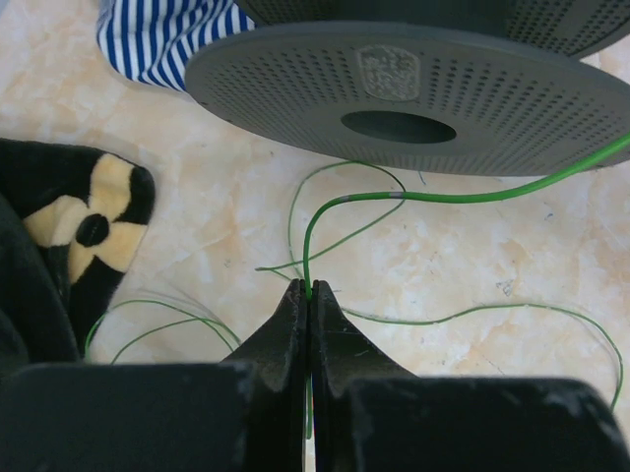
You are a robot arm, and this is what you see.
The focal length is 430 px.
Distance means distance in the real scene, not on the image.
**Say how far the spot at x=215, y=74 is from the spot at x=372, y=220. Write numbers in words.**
One hundred seventy-eight millimetres

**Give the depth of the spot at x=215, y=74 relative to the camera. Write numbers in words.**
One hundred fifty-two millimetres

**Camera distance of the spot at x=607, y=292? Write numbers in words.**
Two hundred ninety-one millimetres

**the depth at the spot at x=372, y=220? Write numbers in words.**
Three hundred five millimetres

